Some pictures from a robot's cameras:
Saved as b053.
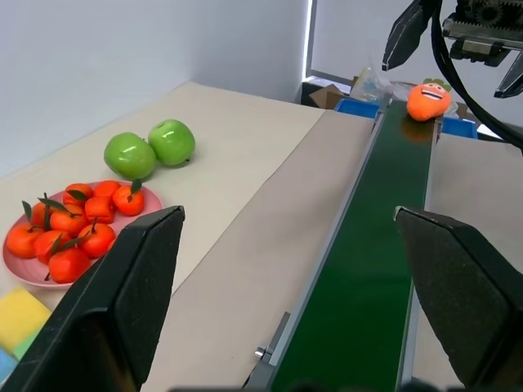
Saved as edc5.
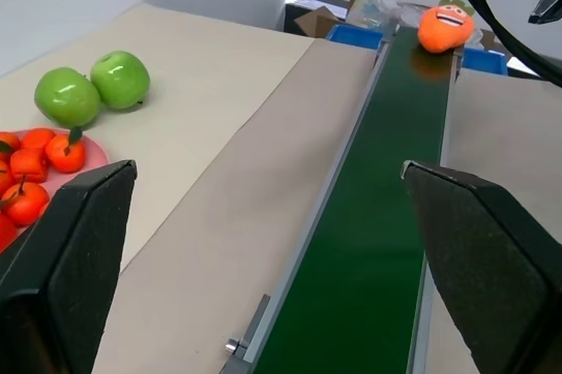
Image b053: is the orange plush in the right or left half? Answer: right
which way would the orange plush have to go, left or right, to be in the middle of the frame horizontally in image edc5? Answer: left
